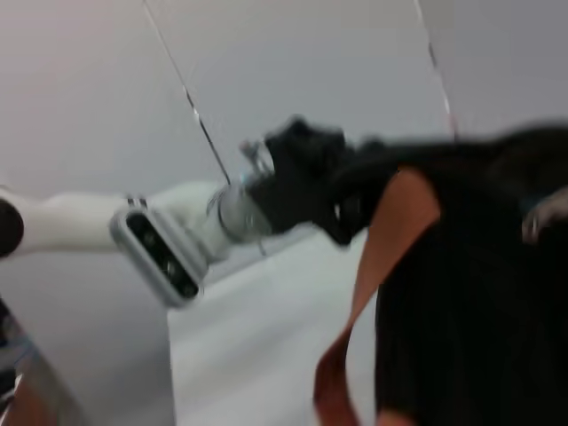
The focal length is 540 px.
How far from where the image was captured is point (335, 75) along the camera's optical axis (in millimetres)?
879

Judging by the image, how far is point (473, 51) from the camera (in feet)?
2.64

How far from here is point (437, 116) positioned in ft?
3.11

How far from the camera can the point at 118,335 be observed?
0.91 m

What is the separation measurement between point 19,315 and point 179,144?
37.3 cm

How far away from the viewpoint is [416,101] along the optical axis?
0.93m

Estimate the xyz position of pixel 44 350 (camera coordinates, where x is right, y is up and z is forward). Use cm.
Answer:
(-40.0, -22.2, 88.6)

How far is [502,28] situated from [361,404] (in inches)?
20.54

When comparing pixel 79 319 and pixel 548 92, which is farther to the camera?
pixel 79 319

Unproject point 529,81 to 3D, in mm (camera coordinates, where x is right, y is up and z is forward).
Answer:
(319, 178, 724)

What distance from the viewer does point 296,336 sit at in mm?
674

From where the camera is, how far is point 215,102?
0.84 m

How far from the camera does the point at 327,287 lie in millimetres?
753

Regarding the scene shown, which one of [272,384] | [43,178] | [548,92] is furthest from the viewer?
[43,178]

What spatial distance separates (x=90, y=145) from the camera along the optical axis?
81.2cm

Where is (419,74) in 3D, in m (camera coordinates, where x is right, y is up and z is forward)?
(0.220, 0.237, 0.917)

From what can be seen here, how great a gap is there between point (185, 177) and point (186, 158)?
32mm

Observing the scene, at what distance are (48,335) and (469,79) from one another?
787mm

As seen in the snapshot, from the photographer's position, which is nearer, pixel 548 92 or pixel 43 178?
pixel 548 92

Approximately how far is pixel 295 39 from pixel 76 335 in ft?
1.96

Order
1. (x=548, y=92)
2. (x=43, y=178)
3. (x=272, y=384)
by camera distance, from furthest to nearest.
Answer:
(x=43, y=178), (x=548, y=92), (x=272, y=384)

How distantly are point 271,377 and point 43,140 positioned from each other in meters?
0.48
